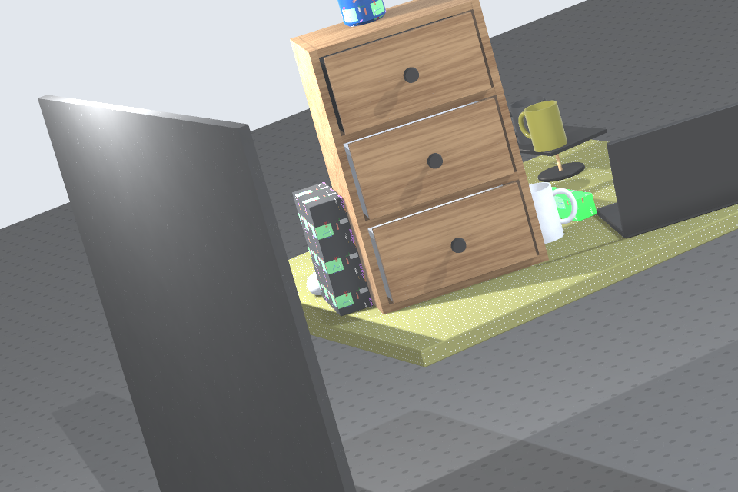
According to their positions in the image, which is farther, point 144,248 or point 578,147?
point 578,147

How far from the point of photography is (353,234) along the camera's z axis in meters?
5.118

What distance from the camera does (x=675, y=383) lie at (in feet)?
20.692

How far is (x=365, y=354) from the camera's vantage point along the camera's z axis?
7.152 m

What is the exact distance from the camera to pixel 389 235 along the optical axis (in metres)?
5.027

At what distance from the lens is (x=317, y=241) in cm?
510.4

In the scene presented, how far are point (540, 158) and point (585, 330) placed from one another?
1103 millimetres

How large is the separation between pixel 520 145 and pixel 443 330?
34.52 inches

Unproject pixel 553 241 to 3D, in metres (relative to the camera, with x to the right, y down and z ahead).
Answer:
(0.336, -0.009, 5.219)

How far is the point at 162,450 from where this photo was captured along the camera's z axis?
17.877 ft

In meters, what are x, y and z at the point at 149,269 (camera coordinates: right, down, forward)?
(-0.395, 0.042, 5.158)

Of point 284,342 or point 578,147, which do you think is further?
point 578,147

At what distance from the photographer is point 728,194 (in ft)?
16.756

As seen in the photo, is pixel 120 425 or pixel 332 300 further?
pixel 120 425

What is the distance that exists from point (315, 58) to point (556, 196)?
2.097 feet

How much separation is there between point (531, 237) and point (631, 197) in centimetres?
19.0

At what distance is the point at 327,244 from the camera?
5.096 m

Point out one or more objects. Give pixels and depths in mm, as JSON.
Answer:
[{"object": "laptop", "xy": [673, 172], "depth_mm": 5053}, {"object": "mug", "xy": [543, 126], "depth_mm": 5546}]
